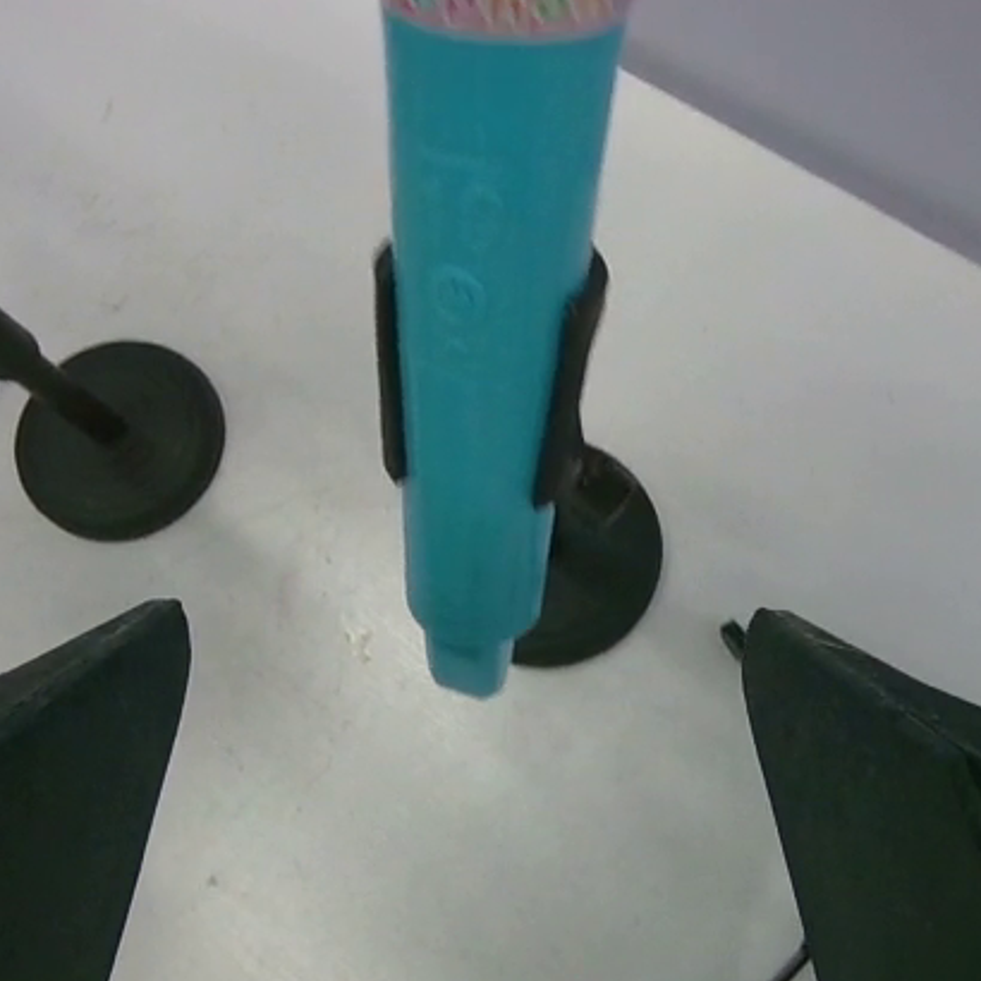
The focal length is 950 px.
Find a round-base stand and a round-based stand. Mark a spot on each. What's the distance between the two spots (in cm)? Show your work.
Round-base stand: pixel (608, 537), depth ≈ 44.7 cm
Round-based stand: pixel (113, 491), depth ≈ 47.7 cm
Offset across the image ≈ 24.8 cm
Depth offset = 47.7 - 44.7 = 3.0 cm
Straight-line distance = √(offset across the image² + depth offset²) = √(24.8² + 3.0²) = 25.0 cm
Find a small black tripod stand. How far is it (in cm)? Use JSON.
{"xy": [118, 441], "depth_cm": 48.3}
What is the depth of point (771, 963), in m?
0.408
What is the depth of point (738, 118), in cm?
52.9
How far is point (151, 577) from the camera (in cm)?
47.8
